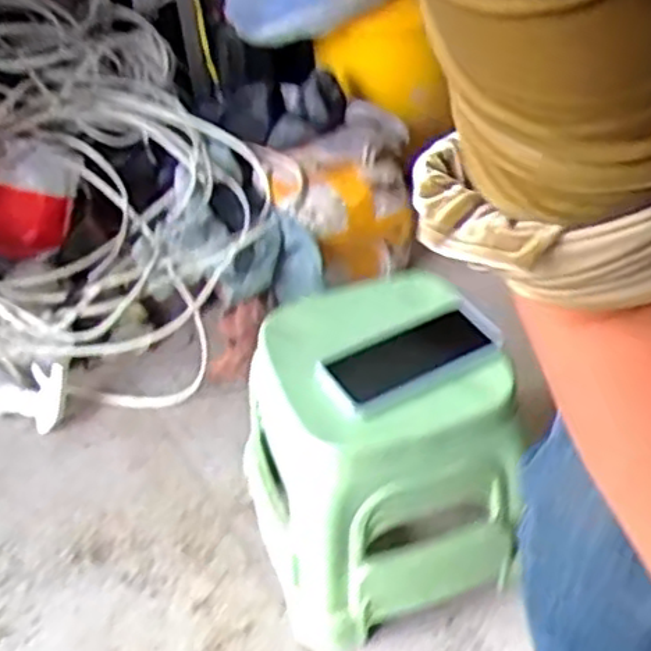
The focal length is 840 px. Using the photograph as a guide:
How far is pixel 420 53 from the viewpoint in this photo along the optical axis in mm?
1337

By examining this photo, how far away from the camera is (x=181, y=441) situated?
114.1 centimetres

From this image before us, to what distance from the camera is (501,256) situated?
1.001 feet

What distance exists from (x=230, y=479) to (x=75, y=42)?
0.90m

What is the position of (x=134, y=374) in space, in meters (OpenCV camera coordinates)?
(-0.280, 0.072, 1.242)

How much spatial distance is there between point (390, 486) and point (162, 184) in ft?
2.50

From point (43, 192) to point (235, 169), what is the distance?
1.283ft

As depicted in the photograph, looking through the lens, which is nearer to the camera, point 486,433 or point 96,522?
point 486,433

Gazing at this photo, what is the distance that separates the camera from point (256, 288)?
119.0 centimetres

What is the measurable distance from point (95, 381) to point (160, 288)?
0.19 m

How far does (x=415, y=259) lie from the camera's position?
1.22 meters

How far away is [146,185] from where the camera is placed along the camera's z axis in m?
1.32

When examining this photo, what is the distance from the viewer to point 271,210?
3.994 feet

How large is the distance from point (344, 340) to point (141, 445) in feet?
1.44

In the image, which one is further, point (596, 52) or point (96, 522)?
point (96, 522)

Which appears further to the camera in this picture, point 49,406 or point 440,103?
point 440,103

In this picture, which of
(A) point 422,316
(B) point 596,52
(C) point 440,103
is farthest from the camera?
(C) point 440,103

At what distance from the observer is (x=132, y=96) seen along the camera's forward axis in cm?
143.7

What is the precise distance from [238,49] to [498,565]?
3.302 feet

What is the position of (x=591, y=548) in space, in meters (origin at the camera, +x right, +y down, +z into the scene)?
(0.134, 0.112, 0.421)

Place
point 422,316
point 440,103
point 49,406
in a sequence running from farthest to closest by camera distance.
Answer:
point 440,103 → point 49,406 → point 422,316

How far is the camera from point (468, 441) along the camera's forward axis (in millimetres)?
753

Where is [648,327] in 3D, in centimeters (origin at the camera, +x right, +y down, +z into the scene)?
(13.3, 0.1, 34.4)
